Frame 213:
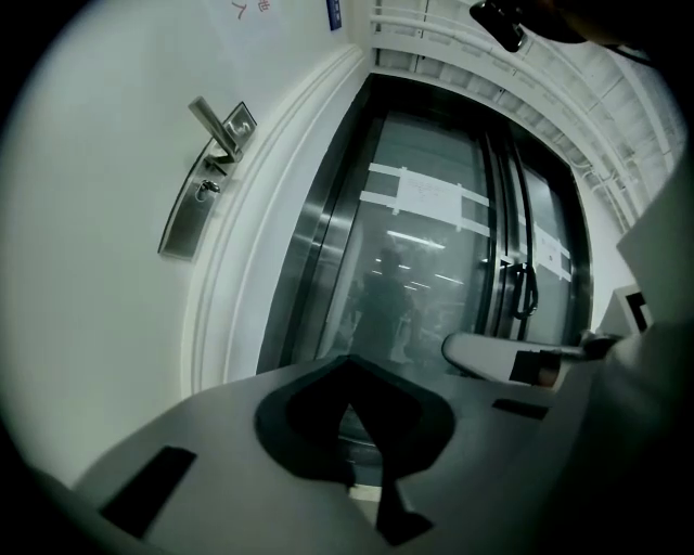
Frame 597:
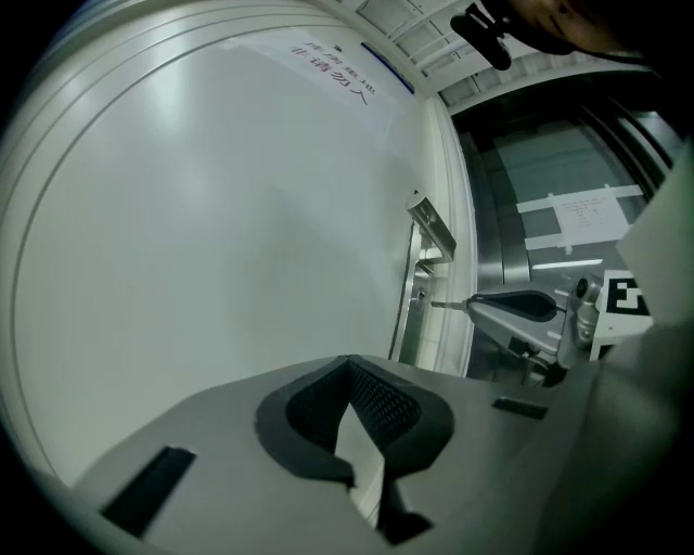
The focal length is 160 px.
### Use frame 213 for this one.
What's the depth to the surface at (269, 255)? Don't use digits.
Four hundred sixty-seven millimetres

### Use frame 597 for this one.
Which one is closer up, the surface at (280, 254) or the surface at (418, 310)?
The surface at (280, 254)

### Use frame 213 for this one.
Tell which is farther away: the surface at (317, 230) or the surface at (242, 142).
The surface at (317, 230)

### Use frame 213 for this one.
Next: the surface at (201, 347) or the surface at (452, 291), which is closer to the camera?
The surface at (201, 347)

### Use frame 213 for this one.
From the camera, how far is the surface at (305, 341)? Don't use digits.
Six hundred twenty-six millimetres

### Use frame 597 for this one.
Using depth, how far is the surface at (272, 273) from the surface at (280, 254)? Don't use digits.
Eighteen millimetres

